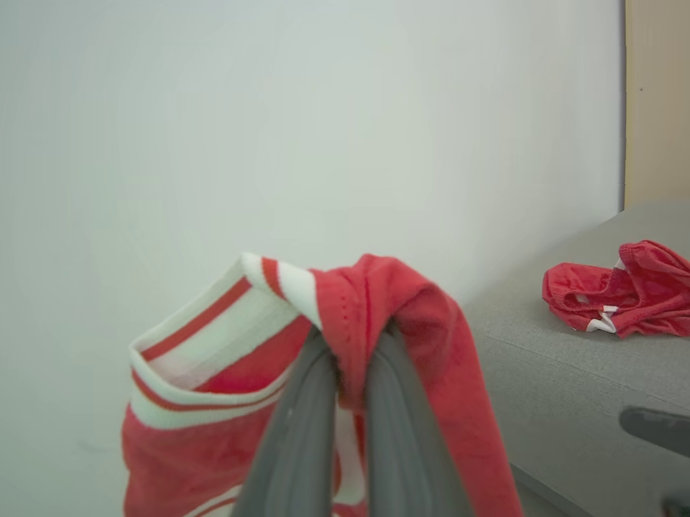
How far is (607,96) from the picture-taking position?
1274 millimetres

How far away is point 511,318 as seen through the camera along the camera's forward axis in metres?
0.619

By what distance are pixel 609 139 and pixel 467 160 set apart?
0.914 m

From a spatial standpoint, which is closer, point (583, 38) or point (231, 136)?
point (231, 136)

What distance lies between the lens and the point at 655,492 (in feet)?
1.278

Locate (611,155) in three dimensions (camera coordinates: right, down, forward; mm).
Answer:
(1050, -408, 1352)

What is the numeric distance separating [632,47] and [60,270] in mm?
1690

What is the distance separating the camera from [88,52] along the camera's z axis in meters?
0.402

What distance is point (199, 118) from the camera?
482 millimetres

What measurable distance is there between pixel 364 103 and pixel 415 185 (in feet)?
0.648

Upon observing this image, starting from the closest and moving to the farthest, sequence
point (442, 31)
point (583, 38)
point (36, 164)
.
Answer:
point (36, 164), point (442, 31), point (583, 38)

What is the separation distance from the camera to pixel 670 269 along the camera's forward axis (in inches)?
17.33

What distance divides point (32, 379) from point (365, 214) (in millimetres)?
541

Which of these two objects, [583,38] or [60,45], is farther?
[583,38]

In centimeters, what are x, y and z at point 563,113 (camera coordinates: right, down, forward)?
(68.6, -45.7, 108.8)

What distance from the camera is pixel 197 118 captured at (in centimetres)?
48.1

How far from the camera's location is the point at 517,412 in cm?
53.6
